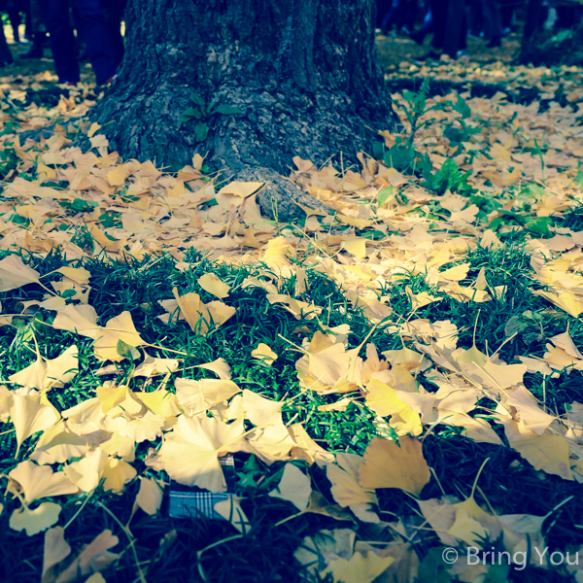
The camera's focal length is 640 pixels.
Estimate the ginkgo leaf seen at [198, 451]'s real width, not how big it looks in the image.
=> 7.7 cm
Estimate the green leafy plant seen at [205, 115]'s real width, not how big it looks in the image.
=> 11.0 cm
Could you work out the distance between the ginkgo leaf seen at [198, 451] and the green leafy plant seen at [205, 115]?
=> 80.8 cm
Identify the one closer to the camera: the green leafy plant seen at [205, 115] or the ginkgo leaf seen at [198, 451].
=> the ginkgo leaf
